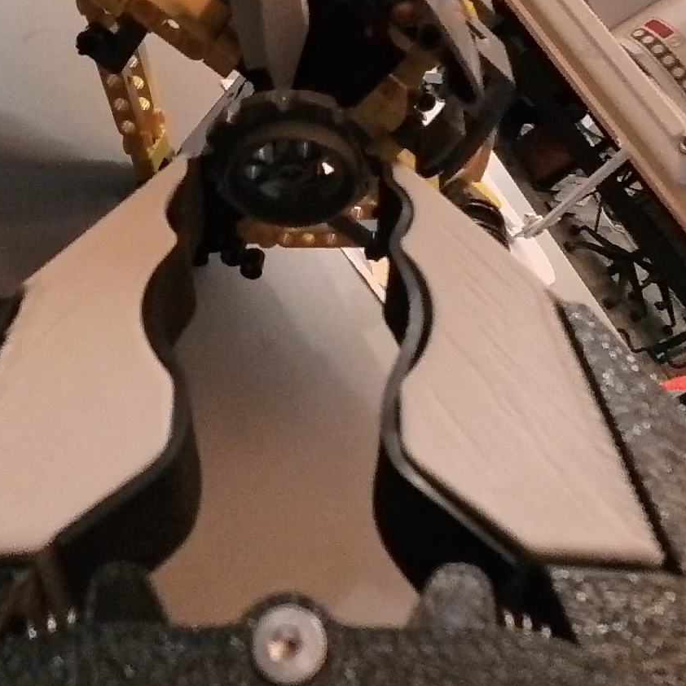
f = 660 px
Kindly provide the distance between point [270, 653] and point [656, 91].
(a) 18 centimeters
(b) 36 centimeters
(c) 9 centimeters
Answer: b
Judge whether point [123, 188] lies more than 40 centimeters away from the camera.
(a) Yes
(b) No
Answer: b
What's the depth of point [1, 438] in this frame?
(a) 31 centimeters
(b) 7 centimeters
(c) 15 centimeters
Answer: b
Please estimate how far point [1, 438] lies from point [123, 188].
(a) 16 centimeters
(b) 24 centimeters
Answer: a
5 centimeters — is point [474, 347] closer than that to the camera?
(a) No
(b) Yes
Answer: a
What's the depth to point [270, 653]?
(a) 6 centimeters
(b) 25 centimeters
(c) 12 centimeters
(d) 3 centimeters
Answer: a
